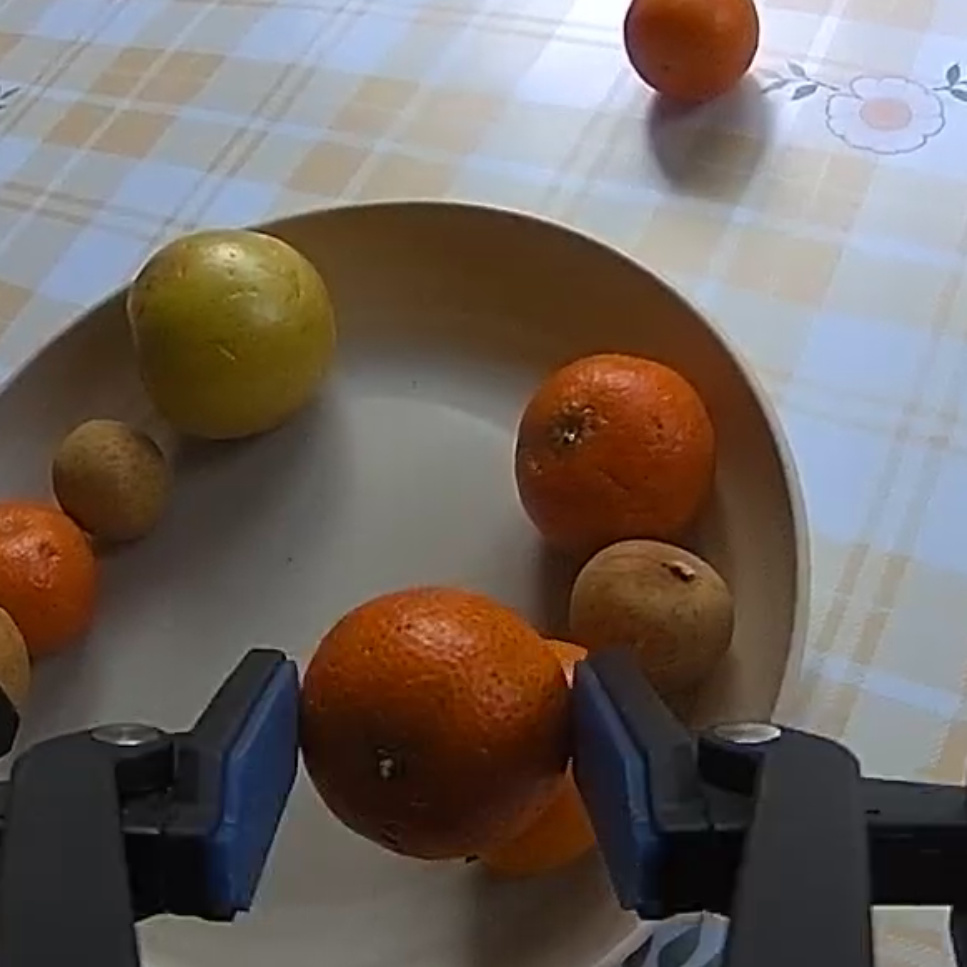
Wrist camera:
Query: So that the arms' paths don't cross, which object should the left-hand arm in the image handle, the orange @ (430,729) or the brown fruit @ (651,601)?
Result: the orange
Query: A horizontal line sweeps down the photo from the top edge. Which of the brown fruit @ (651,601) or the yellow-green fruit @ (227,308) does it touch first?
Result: the yellow-green fruit
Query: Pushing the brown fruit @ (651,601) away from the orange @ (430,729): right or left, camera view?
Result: right
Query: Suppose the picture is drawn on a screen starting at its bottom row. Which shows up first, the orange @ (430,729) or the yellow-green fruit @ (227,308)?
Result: the orange
